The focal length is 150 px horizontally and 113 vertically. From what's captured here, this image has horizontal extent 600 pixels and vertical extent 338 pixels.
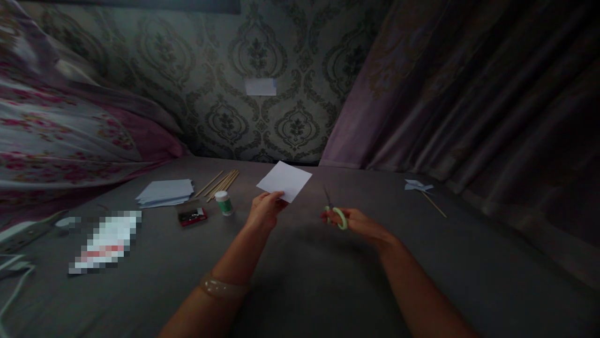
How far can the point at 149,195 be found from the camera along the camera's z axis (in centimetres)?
45.6

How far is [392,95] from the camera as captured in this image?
0.497m

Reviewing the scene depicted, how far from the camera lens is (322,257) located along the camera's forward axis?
0.325 m

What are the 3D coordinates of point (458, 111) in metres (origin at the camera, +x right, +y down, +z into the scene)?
(0.594, -0.294, 0.546)

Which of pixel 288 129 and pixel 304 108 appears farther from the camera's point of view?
pixel 288 129

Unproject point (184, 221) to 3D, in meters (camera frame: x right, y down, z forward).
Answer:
(-0.288, 0.166, 0.389)

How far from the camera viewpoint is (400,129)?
0.596m

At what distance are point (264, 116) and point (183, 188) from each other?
521 mm

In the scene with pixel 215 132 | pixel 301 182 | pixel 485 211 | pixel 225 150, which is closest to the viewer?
pixel 301 182

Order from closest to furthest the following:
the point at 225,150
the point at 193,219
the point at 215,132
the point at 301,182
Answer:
the point at 301,182
the point at 193,219
the point at 215,132
the point at 225,150

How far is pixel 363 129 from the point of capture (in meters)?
0.613

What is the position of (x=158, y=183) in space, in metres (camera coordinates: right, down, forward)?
(-0.464, 0.047, 0.511)

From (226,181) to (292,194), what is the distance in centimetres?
32.9

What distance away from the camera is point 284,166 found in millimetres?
366

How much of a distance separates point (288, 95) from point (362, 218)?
2.180 ft

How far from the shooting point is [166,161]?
2.159 feet

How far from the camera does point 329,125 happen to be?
2.321 feet

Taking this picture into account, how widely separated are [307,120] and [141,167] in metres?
0.711

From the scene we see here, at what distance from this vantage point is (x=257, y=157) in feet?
2.950

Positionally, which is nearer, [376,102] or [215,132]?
[376,102]

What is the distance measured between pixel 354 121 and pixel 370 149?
0.190 metres

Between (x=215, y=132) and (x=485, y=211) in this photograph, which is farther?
(x=215, y=132)

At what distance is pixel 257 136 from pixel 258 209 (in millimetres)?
625
